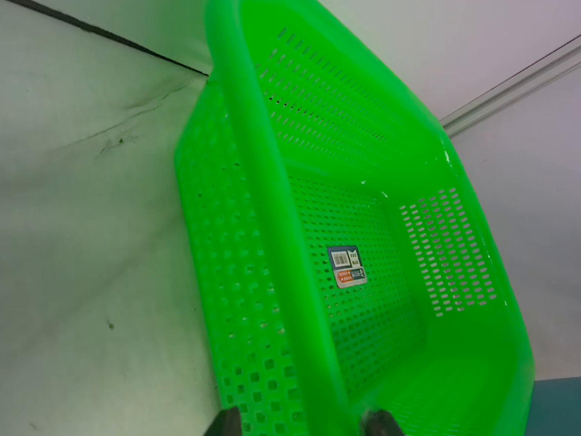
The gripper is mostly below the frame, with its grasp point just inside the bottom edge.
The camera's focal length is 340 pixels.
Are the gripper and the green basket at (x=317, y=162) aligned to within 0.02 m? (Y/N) Y
